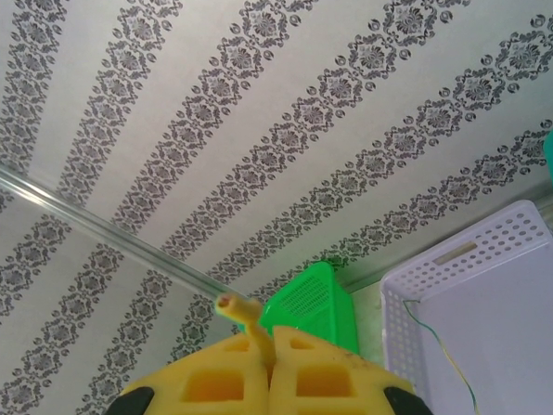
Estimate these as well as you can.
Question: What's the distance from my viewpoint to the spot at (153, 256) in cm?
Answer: About 90.9 centimetres.

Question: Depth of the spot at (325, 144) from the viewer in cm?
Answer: About 59.4 centimetres.

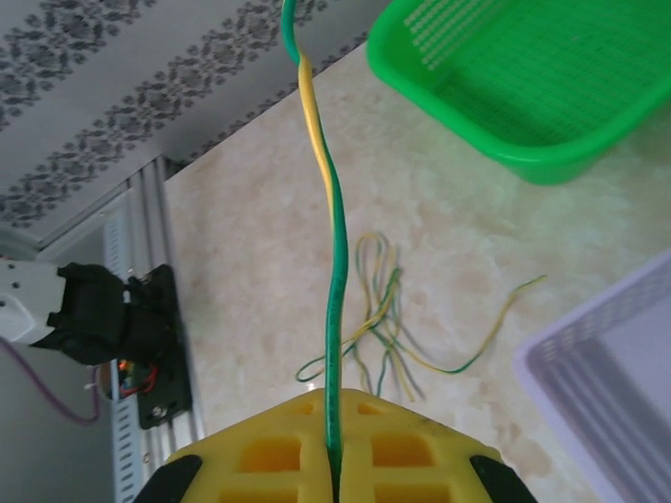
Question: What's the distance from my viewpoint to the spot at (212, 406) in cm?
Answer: About 43.9 centimetres.

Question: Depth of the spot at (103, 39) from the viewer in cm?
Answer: About 51.1 centimetres.

